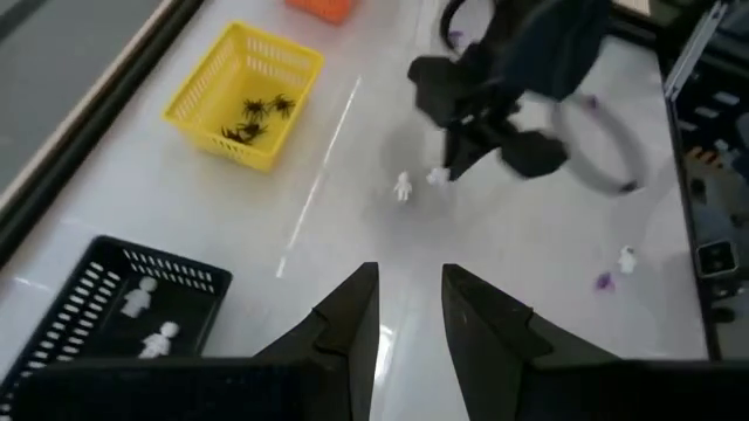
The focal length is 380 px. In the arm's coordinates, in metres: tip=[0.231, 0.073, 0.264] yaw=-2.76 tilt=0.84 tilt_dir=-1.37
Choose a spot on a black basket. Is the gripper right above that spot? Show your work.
Black basket: pixel (84, 329)
Where the gripper would land: (333, 367)
Offset right in the image ~ -0.204 m
Offset up in the image ~ 0.024 m
Image right, in the arm's axes = (cos(yaw), sin(yaw)) = (cos(-2.76), sin(-2.76)) = (-0.928, -0.372)
Image up, in the arm's axes = (-sin(yaw), cos(yaw)) = (0.372, -0.928)
Move = offset right * image right + offset up * image up = -0.204 * (-0.928, -0.372) + 0.024 * (0.372, -0.928) = (0.198, 0.054) m
New position = tip + move = (0.231, 0.073) + (0.198, 0.054) = (0.429, 0.127) m
Distance to move = sqrt(0.198**2 + 0.054**2) = 0.205 m
Lined up (within 0.02 m)? 0.205 >= 0.02, so no
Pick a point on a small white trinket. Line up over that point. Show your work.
Small white trinket: pixel (138, 297)
Where the gripper would land: (333, 367)
Offset right in the image ~ -0.171 m
Offset up in the image ~ 0.051 m
Image right, in the arm's axes = (cos(yaw), sin(yaw)) = (cos(-2.76), sin(-2.76)) = (-0.928, -0.372)
Image up, in the arm's axes = (-sin(yaw), cos(yaw)) = (0.372, -0.928)
Move = offset right * image right + offset up * image up = -0.171 * (-0.928, -0.372) + 0.051 * (0.372, -0.928) = (0.178, 0.016) m
New position = tip + move = (0.231, 0.073) + (0.178, 0.016) = (0.409, 0.089) m
Distance to move = sqrt(0.178**2 + 0.016**2) = 0.179 m
Lined up to begin with (within 0.02 m)? 0.179 >= 0.02, so no
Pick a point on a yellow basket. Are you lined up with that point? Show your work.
Yellow basket: pixel (259, 66)
Where the gripper would land: (333, 367)
Offset right in the image ~ -0.107 m
Offset up in the image ~ 0.333 m
Image right, in the arm's axes = (cos(yaw), sin(yaw)) = (cos(-2.76), sin(-2.76)) = (-0.928, -0.372)
Image up, in the arm's axes = (-sin(yaw), cos(yaw)) = (0.372, -0.928)
Move = offset right * image right + offset up * image up = -0.107 * (-0.928, -0.372) + 0.333 * (0.372, -0.928) = (0.223, -0.269) m
New position = tip + move = (0.231, 0.073) + (0.223, -0.269) = (0.454, -0.196) m
Distance to move = sqrt(0.223**2 + (-0.269)**2) = 0.349 m
Lined up (within 0.02 m)? 0.349 >= 0.02, so no
